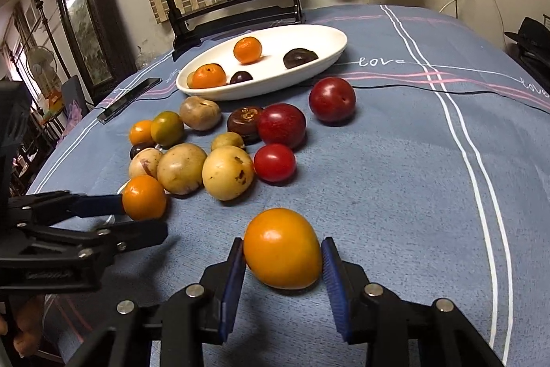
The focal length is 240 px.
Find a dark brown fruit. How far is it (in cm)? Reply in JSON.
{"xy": [293, 58], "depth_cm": 27.0}
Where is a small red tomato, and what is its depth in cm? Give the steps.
Position in the image: (274, 161)
Edges: (254, 162), (295, 162)
Size in pixels = 295 − 254 = 41 px
Actual size ≈ 2.9 cm
Depth = focal length × actual size ÷ size in pixels = 240 × 2.9 ÷ 41 = 17.0 cm
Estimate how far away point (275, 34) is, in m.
0.384
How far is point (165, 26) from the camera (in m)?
1.161
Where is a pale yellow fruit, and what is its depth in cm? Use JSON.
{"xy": [180, 166], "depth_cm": 16.9}
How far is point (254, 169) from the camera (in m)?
0.170
